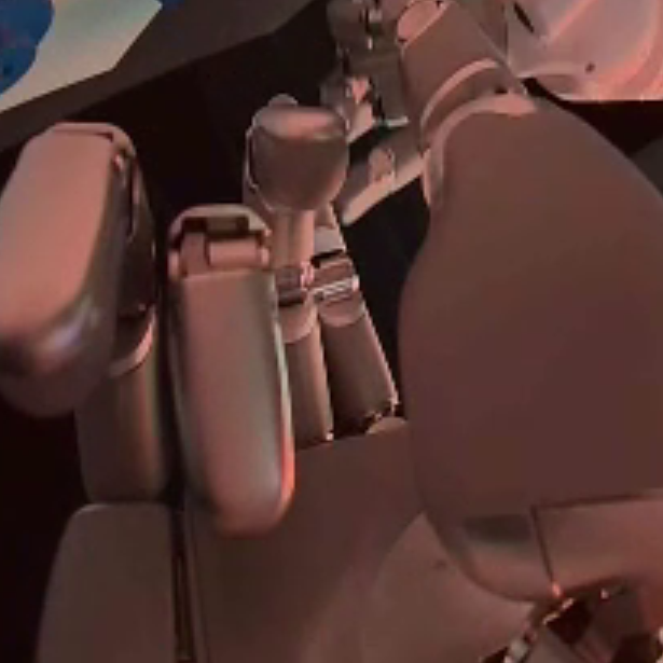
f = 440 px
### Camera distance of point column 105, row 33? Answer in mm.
235 millimetres

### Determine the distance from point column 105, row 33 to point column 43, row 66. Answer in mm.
45 millimetres

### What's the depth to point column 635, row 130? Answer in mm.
2395 millimetres

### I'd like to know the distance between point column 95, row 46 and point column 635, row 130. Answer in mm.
3250 millimetres

